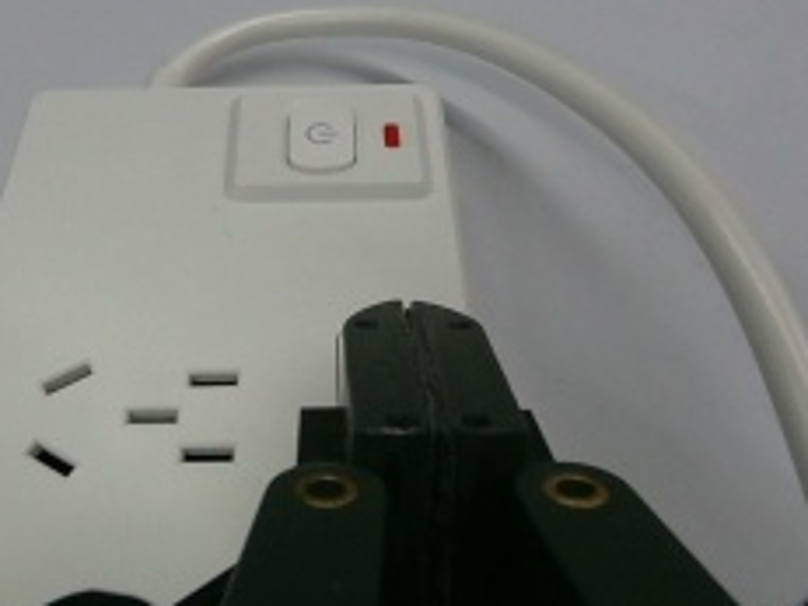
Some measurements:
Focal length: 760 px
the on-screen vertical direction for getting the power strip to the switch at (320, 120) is up
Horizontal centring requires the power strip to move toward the right.
